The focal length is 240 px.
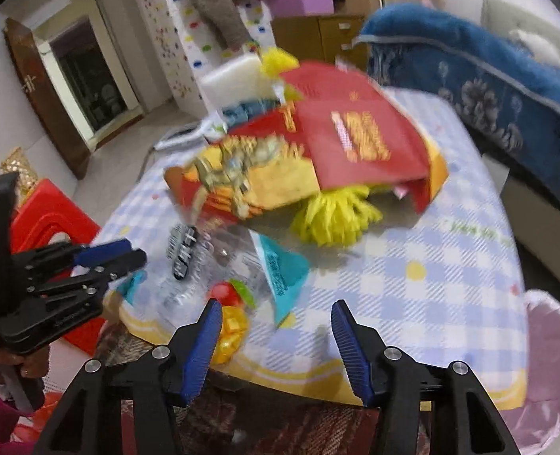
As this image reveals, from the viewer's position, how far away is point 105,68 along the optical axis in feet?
7.220

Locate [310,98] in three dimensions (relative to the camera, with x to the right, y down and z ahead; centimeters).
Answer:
(2.1, -8.9, 15.1)

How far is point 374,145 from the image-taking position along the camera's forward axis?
13.8 centimetres

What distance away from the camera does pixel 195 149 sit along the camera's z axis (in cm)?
31.0

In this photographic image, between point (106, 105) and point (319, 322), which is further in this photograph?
point (106, 105)

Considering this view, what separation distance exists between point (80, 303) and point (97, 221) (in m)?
1.335

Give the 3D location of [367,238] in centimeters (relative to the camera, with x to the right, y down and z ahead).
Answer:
(6.1, 0.7, 16.2)

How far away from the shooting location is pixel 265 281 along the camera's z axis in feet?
0.502

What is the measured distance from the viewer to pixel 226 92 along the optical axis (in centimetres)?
21.8

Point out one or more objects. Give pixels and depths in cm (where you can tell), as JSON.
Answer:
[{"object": "teal wrapper", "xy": [285, 269], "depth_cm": 14.6}, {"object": "pink-lined bin", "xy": [551, 372]}]

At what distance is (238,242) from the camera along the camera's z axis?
170 millimetres

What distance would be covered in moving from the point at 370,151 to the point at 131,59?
319.9cm

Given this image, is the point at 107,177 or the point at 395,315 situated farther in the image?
the point at 107,177

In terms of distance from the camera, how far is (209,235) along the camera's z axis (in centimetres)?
18.1

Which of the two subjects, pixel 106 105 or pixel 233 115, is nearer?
pixel 233 115

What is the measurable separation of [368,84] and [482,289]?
16.8 centimetres

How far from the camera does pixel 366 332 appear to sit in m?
0.082

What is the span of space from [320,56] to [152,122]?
6.090 feet
